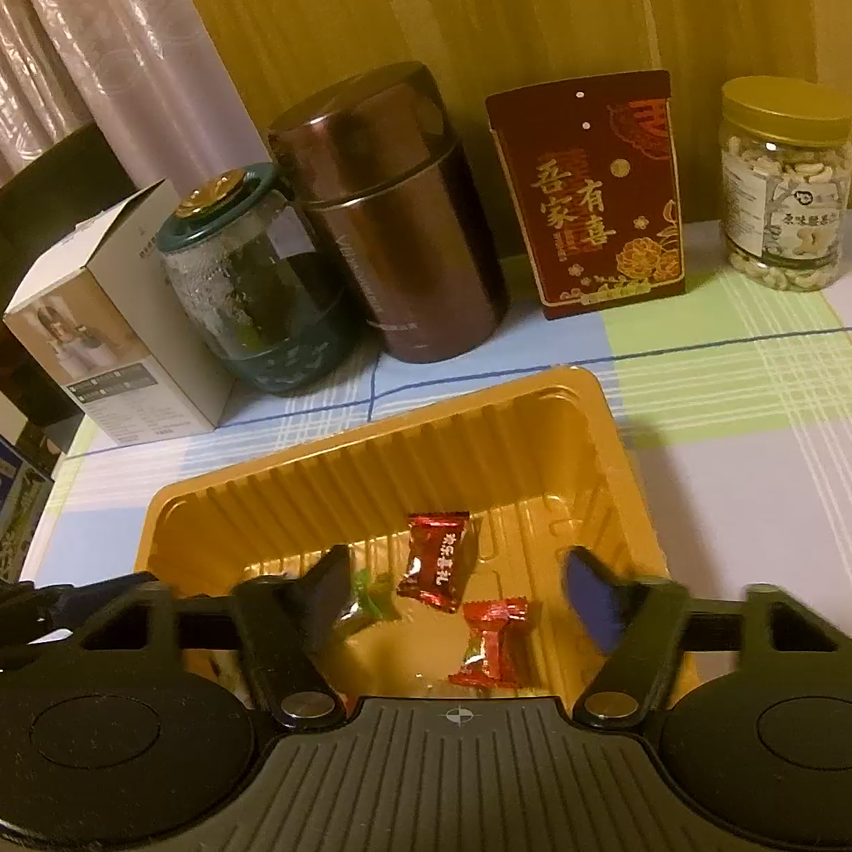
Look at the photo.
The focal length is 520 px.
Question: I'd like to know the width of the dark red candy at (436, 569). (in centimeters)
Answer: Around 3.5 cm.

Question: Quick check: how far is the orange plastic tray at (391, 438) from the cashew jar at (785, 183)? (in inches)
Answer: Around 11.6 in.

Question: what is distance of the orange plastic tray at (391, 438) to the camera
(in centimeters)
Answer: Around 25.9 cm.

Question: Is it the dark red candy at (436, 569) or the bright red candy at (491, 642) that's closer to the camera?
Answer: The bright red candy.

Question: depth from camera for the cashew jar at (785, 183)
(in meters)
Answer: Around 0.257 m.

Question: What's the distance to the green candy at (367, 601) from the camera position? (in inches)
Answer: Around 10.6 in.

